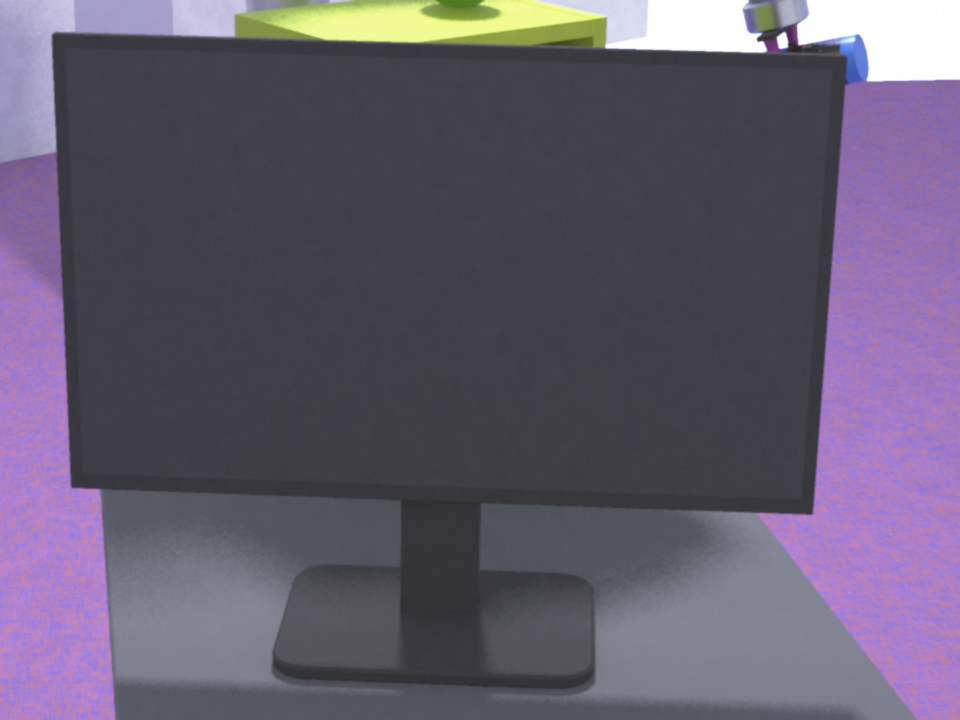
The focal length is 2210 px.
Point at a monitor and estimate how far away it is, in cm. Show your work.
Position in the image: (445, 305)
Endpoints: (65, 353), (823, 375)
Apparent span = sqrt((823 - 65)^2 + (375 - 353)^2) = 758 px
Physical span: about 51.4 cm
Distance from the camera = focal length * physical span / apparent span = 2210 * 51.4 / 758 = 149.9 cm
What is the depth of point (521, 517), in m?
1.760
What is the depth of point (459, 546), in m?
1.550
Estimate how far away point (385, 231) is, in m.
1.467
